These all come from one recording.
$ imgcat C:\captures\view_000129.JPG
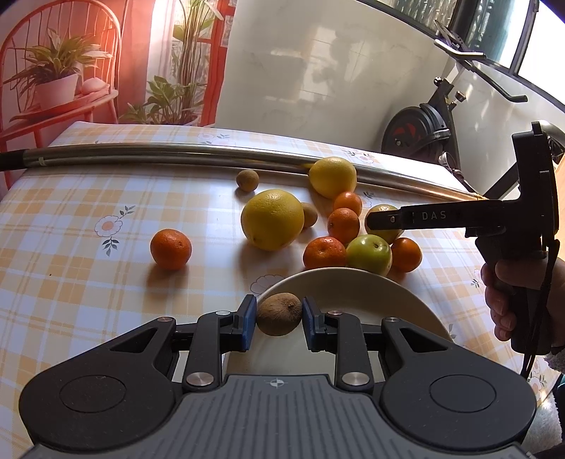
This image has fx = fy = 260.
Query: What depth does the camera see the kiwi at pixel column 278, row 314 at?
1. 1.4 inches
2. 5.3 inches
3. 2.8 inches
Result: 2. 5.3 inches
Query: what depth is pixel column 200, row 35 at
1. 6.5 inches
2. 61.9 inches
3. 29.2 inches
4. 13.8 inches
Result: 3. 29.2 inches
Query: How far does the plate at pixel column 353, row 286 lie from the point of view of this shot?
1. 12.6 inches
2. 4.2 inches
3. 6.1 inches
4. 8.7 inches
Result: 4. 8.7 inches
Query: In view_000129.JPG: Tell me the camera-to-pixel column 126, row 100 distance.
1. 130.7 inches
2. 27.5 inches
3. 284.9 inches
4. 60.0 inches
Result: 2. 27.5 inches
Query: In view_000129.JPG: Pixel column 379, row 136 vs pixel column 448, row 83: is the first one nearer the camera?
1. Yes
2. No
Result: 2. No
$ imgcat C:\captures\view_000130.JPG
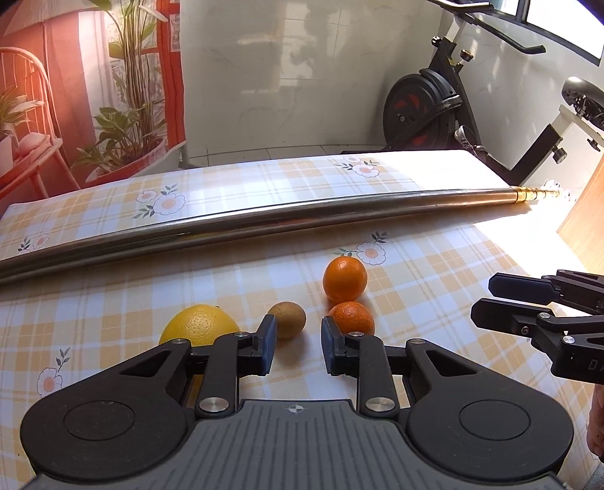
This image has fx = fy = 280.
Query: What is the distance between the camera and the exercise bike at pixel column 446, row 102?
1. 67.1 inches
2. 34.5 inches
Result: 2. 34.5 inches
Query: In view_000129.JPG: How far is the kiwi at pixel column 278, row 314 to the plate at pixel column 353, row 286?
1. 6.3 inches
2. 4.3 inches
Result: 2. 4.3 inches
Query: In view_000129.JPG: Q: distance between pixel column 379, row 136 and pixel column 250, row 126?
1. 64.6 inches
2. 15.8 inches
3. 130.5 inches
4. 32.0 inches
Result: 4. 32.0 inches
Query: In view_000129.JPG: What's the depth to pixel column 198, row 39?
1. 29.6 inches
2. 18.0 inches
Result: 1. 29.6 inches
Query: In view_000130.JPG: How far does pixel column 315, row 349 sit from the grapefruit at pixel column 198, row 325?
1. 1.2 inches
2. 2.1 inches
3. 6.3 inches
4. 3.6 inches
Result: 4. 3.6 inches
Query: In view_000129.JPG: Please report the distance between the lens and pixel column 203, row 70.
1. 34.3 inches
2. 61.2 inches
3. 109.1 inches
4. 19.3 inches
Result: 1. 34.3 inches
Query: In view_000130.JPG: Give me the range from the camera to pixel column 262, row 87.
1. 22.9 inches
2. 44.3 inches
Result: 2. 44.3 inches
